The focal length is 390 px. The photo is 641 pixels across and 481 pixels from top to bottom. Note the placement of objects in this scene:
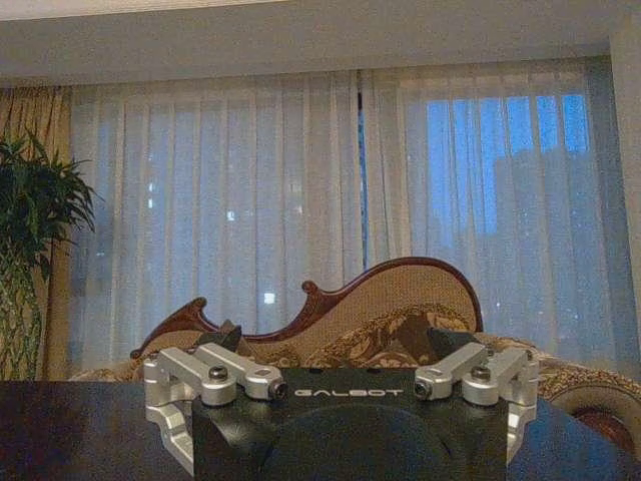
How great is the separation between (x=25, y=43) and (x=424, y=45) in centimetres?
221.2

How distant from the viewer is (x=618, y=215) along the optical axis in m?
2.44

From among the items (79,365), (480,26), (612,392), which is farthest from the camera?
(79,365)

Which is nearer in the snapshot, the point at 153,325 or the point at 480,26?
the point at 480,26

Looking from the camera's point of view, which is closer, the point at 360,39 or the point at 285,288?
the point at 360,39

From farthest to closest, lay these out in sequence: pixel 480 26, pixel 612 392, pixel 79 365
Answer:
1. pixel 79 365
2. pixel 480 26
3. pixel 612 392

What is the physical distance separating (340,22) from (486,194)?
1.42m

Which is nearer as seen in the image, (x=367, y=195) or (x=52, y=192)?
(x=52, y=192)

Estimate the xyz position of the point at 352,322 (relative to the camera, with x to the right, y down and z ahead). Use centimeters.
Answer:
(16.9, 37.4, 185.4)

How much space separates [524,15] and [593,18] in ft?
1.18

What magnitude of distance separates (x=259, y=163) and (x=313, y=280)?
880 millimetres

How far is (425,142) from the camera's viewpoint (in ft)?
8.69

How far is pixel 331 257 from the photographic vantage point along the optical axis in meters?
2.62

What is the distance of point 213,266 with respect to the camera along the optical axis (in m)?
2.69

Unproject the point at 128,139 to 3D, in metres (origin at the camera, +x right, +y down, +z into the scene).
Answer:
(-1.335, -0.736, 2.772)

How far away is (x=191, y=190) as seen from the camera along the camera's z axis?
272.4 centimetres

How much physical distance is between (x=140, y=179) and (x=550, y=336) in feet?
9.49

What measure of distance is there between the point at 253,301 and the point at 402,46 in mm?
1819

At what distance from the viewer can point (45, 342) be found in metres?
2.53

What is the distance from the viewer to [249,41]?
2.14m

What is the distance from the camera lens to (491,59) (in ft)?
7.80

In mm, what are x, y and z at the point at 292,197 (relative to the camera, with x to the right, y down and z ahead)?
(-158, -307, 2673)

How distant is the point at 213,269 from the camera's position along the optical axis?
2683 millimetres
